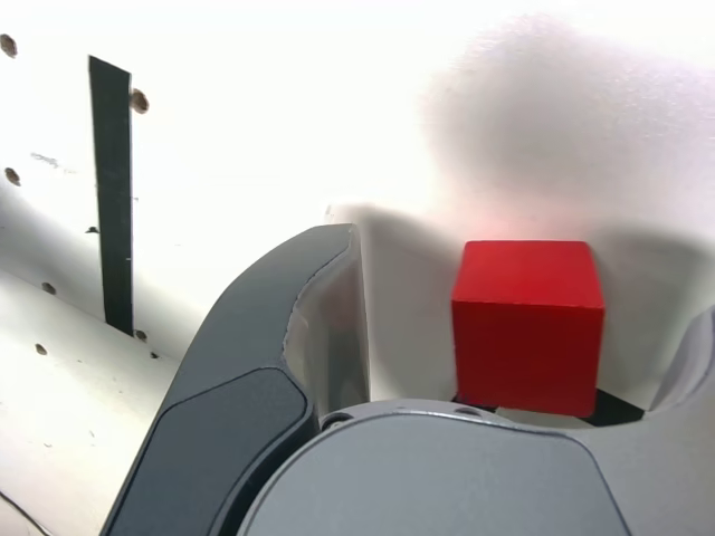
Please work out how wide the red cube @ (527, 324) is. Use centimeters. roughly 4 cm
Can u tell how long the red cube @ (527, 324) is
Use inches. roughly 2 in
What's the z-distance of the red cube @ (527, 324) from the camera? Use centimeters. roughly 12 cm
